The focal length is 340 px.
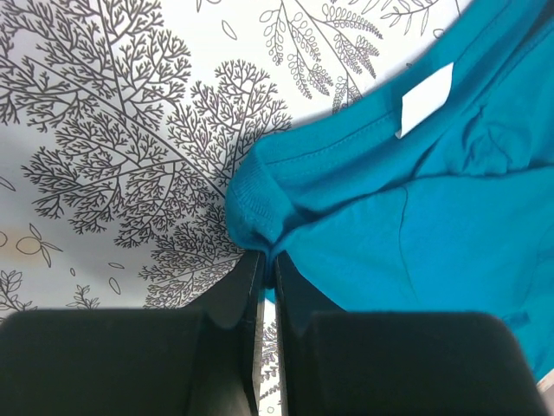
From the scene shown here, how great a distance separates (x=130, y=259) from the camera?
127 mm

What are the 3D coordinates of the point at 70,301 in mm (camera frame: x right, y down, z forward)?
(-74, 33, 125)

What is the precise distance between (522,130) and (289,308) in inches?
7.09

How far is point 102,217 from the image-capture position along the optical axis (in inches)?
4.52

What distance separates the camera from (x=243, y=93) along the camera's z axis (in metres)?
0.114

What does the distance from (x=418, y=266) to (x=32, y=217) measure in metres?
0.195

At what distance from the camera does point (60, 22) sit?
0.085 meters

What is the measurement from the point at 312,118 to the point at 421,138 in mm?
57

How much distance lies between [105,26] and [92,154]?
37mm

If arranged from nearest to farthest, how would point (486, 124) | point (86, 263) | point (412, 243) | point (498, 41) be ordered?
point (86, 263)
point (498, 41)
point (486, 124)
point (412, 243)

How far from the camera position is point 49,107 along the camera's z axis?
0.093 m

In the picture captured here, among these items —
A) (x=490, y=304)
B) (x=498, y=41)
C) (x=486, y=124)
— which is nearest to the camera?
(x=498, y=41)

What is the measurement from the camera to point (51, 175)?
0.334ft

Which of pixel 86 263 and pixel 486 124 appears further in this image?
pixel 486 124

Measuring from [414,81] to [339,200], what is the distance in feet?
0.190

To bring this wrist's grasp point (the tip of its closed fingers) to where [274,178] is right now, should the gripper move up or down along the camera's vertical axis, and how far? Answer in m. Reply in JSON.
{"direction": "up", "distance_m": 0.031}

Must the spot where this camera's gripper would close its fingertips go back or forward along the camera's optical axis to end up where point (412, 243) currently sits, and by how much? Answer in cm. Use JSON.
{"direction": "forward", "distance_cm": 4.2}

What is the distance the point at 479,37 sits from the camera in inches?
5.63

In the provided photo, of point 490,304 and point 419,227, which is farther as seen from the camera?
point 490,304

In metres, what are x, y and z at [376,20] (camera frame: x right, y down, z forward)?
(0.039, -0.069, 0.122)

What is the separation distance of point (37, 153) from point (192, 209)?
0.051 m

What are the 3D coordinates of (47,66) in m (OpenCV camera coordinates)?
(-0.059, -0.038, 0.089)

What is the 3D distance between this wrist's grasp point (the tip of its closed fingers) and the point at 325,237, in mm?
29

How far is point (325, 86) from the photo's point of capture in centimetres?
12.6

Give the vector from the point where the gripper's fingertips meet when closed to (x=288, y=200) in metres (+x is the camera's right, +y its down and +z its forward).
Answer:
(0.009, -0.022, -0.011)

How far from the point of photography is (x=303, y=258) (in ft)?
0.522
